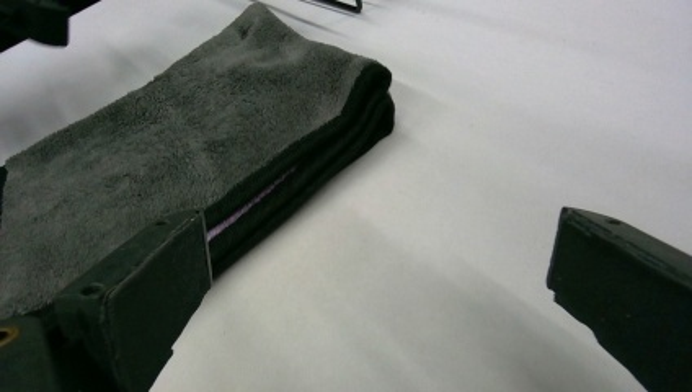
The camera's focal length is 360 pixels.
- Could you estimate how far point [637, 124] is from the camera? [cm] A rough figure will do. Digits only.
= 15
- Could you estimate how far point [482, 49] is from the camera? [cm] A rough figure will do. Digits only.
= 21
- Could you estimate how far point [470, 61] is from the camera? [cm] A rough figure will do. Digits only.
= 20
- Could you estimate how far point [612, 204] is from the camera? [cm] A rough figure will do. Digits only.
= 13
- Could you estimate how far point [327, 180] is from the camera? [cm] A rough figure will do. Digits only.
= 17
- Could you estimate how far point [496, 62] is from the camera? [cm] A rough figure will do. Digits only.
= 20
